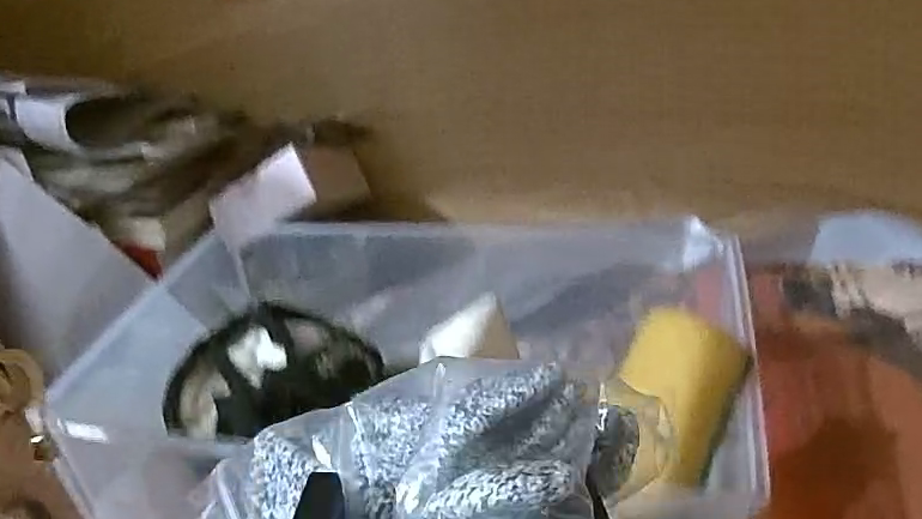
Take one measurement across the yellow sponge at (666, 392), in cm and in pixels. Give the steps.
Actual size ≈ 3.6 cm
Edges: (619, 373), (726, 416)
Size in the image = √((726 - 619)² + (416 - 373)²) = 115 px
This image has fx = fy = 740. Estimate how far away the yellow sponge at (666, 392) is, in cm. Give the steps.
Depth = focal length × actual size / size in the image = 740 × 3.6 / 115 = 23.2 cm
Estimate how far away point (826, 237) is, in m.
0.38
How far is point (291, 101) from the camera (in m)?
0.45
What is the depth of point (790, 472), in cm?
27.7
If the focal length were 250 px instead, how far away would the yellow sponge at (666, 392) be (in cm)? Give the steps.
Depth = focal length × actual size / size in the image = 250 × 3.6 / 115 = 7.8 cm
